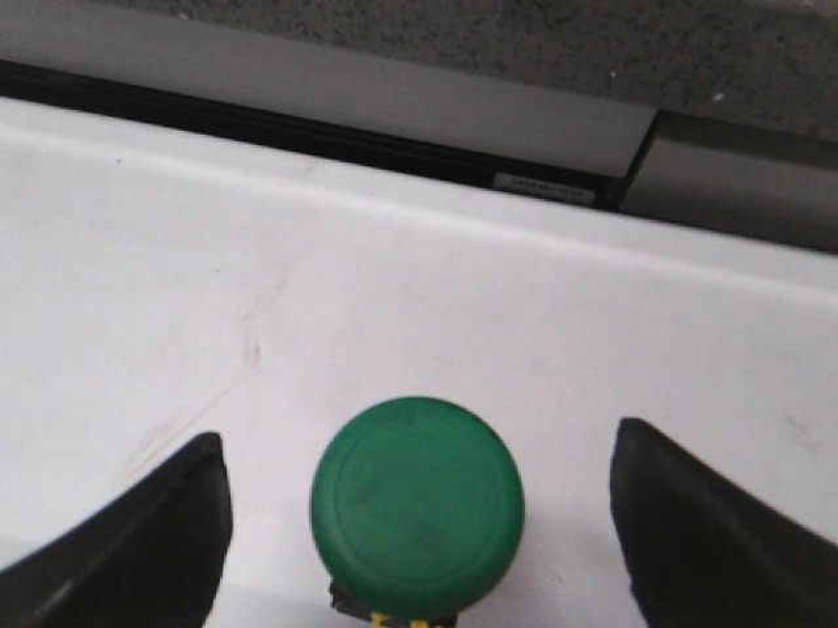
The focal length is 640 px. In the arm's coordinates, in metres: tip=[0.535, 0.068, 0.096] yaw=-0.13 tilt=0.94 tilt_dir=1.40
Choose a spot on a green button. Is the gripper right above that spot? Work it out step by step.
Green button: pixel (417, 500)
Going straight down, the gripper lands at: (431, 475)
Gap right in the picture ~ -0.002 m
Gap up in the picture ~ -0.004 m
Picture right, in the arm's axes = (cos(yaw), sin(yaw)) = (cos(-0.13), sin(-0.13)) = (0.992, -0.130)
Picture up, in the arm's axes = (-sin(yaw), cos(yaw)) = (0.130, 0.992)
Move = gap right * picture right + gap up * picture up = -0.002 * (0.992, -0.130) + (-0.004) * (0.130, 0.992) = (-0.003, -0.004) m
Target = tip + move = (0.535, 0.068) + (-0.003, -0.004) = (0.532, 0.064) m
Length of the move = sqrt((-0.003)**2 + (-0.004)**2) = 0.005 m
Lined up (within 0.02 m)? 0.005 < 0.02, so yes
